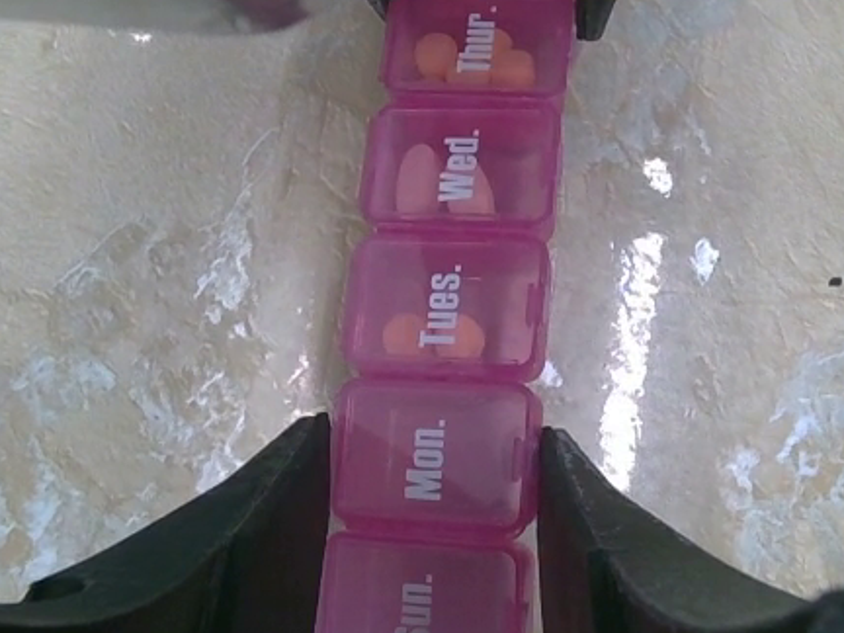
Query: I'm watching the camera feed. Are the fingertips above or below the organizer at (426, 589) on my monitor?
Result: above
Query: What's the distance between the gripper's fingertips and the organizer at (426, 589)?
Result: 1 inch
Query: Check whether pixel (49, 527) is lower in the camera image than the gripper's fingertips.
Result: yes
